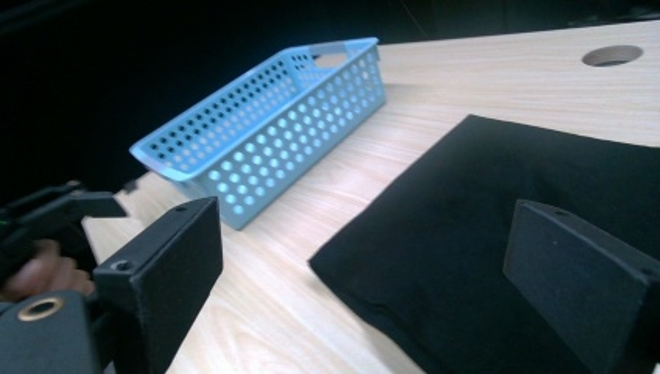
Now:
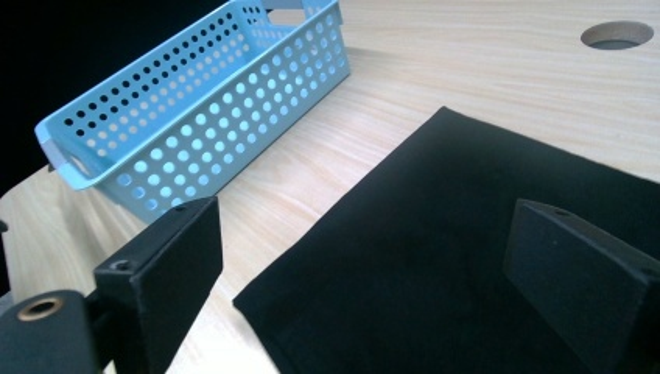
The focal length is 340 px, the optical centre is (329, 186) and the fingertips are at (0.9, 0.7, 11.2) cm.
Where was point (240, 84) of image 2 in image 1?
[292, 112]
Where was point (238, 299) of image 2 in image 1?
[312, 259]
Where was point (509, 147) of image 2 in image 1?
[528, 135]
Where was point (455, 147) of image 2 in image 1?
[483, 140]
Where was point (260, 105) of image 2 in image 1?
[310, 126]
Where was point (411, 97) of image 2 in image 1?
[441, 113]
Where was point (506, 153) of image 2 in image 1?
[526, 140]
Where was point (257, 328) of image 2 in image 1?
[329, 281]
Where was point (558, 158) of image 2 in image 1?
[570, 140]
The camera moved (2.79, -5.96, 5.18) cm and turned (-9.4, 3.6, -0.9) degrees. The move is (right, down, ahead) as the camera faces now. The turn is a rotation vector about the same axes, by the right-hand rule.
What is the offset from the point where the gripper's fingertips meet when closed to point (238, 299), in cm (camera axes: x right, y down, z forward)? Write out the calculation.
In image 1: (312, 259)
Lens distortion: small
With the camera's turn undone = (312, 259) rotated by (9.4, -3.6, 0.9) degrees = (290, 202)
Parallax in y = 202 − 299 = -97 px
Pixels from centre = 202 − 186 = 16 px
Depth = (focal length × move down − pixels from centre × move ahead) ÷ parallax = (340 × (-5.96) − 16 × 5.18) ÷ (-97) = (-2026.4 − 82.88) ÷ (-97) = -2109.28 ÷ (-97) = 21.7 cm
Right of the camera = (x − centre x) × depth ÷ focal length = (238 − 329) × 21.7 ÷ 340 = -5.8 cm
Down from the camera = (y − centre y) × depth ÷ focal length = (299 − 186) × 21.7 ÷ 340 = 7.2 cm
From the fingertips = (right, down, depth) − fingertips = (-5.8, 7.2, 21.7) − (0.9, 0.7, 11.2) = (-6.7, 6.5, 10.5) cm
Between the fingers? no
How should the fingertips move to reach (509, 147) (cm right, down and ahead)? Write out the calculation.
In image 1: (528, 135)
Lens distortion: small
With the camera's turn undone = (528, 135) rotated by (9.4, -3.6, 0.9) degrees = (508, 82)
Parallax in y = 82 − 147 = -65 px
Pixels from centre = 82 − 186 = -104 px
Depth = (focal length × move down − pixels from centre × move ahead) ÷ parallax = (340 × (-5.96) − (-104) × 5.18) ÷ (-65) = (-2026.4 − (-538.72)) ÷ (-65) = -1487.68 ÷ (-65) = 22.9 cm
Right of the camera = (x − centre x) × depth ÷ focal length = (509 − 329) × 22.9 ÷ 340 = 12.1 cm
Down from the camera = (y − centre y) × depth ÷ focal length = (147 − 186) × 22.9 ÷ 340 = -2.6 cm
From the fingertips = (right, down, depth) − fingertips = (12.1, -2.6, 22.9) − (0.9, 0.7, 11.2) = (11.2, -3.3, 11.7) cm
Between the fingers? no
